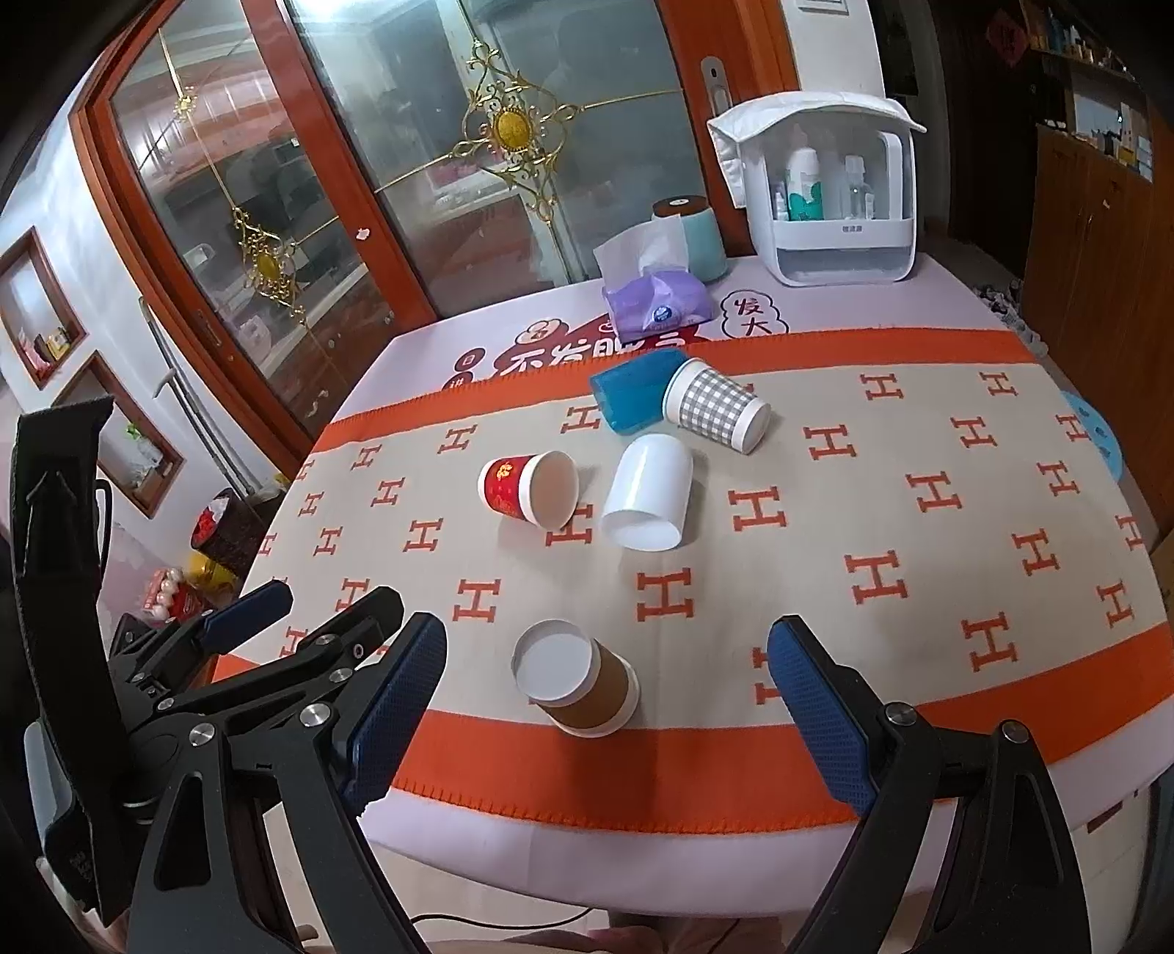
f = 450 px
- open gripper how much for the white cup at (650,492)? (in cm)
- 6.5 centimetres
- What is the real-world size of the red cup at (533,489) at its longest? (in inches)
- 3.7 inches
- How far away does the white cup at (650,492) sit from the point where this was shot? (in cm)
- 36.0 centimetres
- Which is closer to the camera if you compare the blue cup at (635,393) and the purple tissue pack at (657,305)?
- the blue cup
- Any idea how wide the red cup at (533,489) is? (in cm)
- 6.4 centimetres
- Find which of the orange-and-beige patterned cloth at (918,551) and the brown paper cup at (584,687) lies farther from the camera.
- the orange-and-beige patterned cloth
